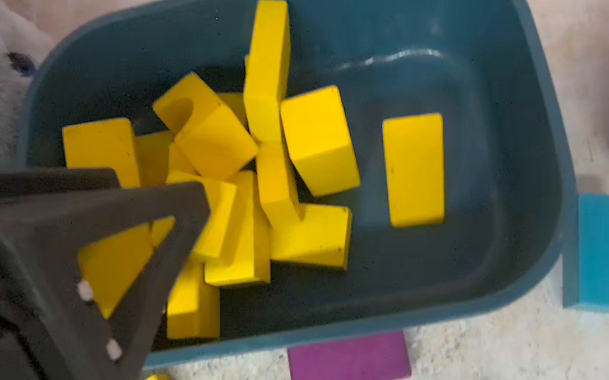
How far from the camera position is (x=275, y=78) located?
0.220m

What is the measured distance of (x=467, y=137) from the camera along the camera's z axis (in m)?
0.258

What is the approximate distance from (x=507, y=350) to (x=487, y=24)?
15.3 cm

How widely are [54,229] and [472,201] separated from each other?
0.197 m

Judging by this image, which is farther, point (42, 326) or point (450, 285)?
point (450, 285)

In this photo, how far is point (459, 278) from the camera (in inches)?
9.28

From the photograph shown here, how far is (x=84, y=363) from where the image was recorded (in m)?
0.131

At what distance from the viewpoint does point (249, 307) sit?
255 mm

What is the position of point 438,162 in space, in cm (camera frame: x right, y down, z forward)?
(6.9, -1.3, 23.3)

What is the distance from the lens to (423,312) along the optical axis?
175 mm

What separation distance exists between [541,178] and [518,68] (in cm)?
5.0

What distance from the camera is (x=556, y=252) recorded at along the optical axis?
0.173 m

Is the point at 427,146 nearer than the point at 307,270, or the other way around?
the point at 427,146

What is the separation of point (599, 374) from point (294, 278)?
6.29 inches

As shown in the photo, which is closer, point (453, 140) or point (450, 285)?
point (450, 285)

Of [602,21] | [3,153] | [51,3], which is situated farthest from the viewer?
[51,3]

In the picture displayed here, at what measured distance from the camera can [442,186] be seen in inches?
9.41

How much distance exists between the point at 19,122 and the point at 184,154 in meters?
0.084

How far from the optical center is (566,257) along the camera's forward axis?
0.730 feet

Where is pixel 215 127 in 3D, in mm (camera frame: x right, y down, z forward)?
(-44, -28, 244)

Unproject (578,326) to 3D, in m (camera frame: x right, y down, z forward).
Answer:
(0.138, 0.064, 0.221)

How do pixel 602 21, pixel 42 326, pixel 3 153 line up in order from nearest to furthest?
pixel 42 326 < pixel 3 153 < pixel 602 21

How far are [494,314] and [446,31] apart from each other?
147 millimetres
